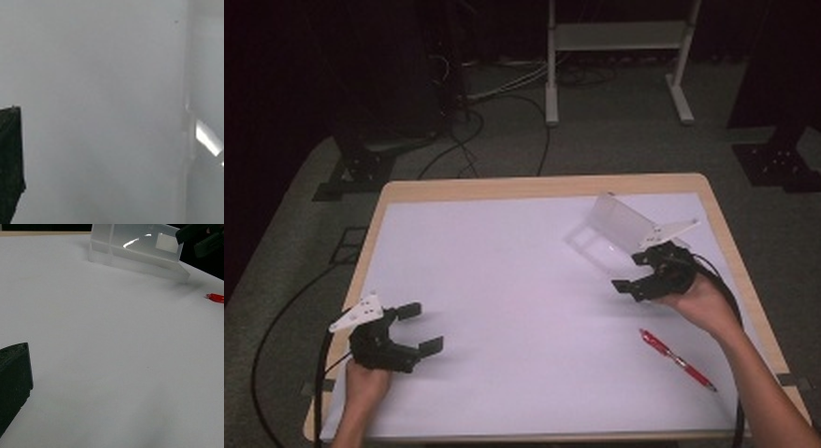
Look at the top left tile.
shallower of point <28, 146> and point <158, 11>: point <28, 146>
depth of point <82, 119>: 190 mm
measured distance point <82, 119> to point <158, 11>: 83 mm
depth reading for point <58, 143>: 183 mm
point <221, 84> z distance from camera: 200 mm
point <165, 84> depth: 200 mm
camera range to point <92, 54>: 208 mm
